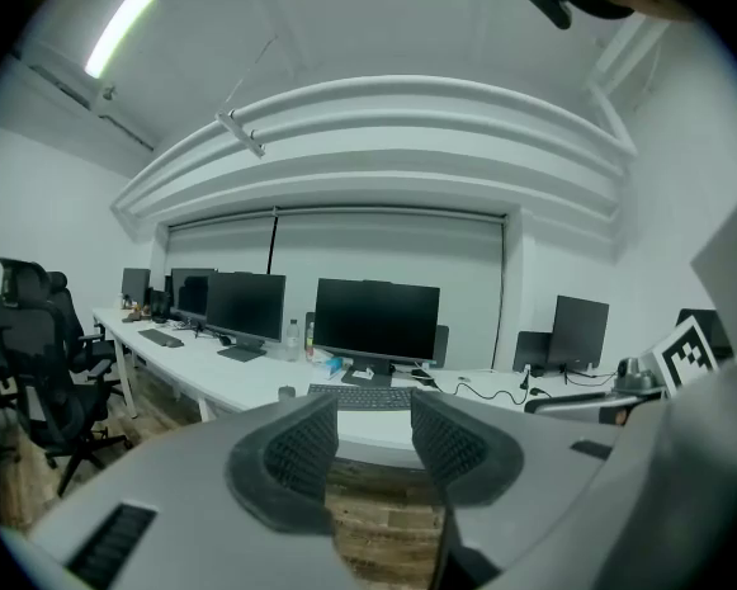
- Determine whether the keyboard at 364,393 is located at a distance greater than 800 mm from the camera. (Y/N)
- N
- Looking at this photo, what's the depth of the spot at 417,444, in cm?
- 9.1 cm
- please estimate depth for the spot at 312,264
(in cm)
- 136.4 cm
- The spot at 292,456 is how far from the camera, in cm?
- 6.4 cm
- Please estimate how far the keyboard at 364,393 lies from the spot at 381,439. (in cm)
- 21.4 cm
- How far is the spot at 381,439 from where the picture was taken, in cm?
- 42.8 cm
